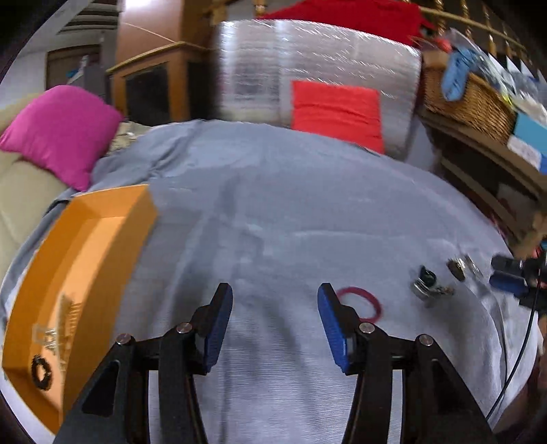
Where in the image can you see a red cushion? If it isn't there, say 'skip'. (337, 113)
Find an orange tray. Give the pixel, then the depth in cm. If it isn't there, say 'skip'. (113, 239), 18.9 centimeters
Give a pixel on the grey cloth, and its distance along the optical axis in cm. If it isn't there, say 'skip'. (308, 212), 35.2 centimeters
